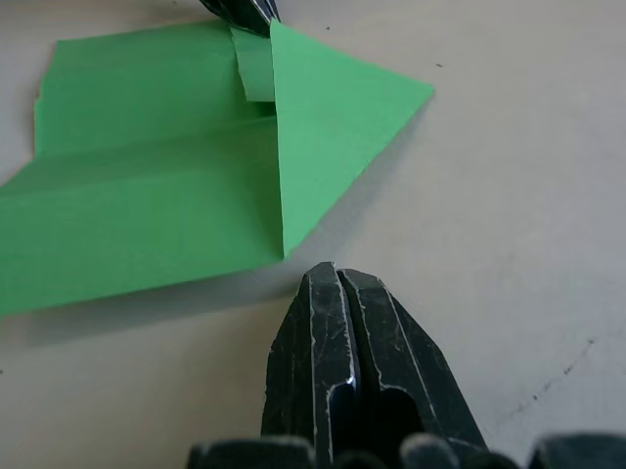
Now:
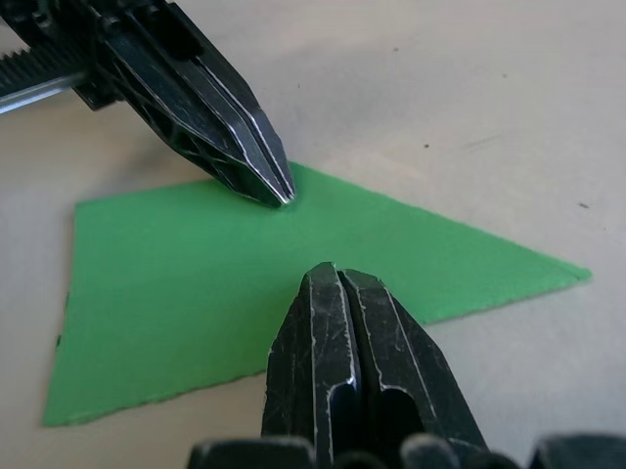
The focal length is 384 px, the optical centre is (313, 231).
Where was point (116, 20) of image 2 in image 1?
out of view
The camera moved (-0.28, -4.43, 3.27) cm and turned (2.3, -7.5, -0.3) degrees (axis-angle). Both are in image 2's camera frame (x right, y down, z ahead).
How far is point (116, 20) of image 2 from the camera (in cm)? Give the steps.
Match in image 1: out of view, so can't triangulate
Depth by eye ≈ 10.8 cm
